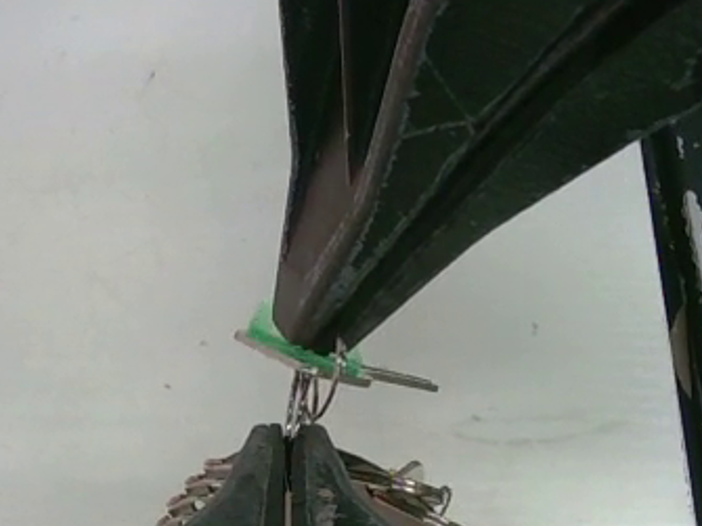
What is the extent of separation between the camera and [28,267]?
1.047 ft

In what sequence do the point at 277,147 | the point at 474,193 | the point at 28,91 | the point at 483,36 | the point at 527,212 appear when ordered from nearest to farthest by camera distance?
the point at 483,36 < the point at 474,193 < the point at 527,212 < the point at 277,147 < the point at 28,91

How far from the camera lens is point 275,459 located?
0.12 m

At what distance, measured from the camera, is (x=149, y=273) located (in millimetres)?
313

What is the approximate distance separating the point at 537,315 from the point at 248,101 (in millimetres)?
157

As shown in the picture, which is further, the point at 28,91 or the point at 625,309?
the point at 28,91

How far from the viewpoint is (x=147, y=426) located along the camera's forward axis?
0.906ft

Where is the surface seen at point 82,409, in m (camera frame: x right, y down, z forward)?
(-0.095, 0.052, 0.282)

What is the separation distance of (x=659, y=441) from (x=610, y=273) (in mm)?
64

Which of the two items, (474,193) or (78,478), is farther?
(78,478)

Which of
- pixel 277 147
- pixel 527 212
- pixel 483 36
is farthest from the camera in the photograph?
pixel 277 147

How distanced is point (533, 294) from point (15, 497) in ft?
0.63

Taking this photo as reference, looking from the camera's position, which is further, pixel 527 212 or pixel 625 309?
pixel 527 212

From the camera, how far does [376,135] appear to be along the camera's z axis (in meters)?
0.10

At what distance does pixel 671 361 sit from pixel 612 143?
202 mm

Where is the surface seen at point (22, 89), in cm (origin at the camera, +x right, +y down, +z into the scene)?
(-15.3, -8.0, 37.8)

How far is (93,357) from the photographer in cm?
29.4

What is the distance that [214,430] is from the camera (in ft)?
0.90

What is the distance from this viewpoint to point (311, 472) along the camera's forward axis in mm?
113

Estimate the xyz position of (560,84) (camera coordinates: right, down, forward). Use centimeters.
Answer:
(2.1, -1.8, 8.6)

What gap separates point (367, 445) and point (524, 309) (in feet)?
0.24

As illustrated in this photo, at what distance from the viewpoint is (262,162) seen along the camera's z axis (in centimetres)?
33.9
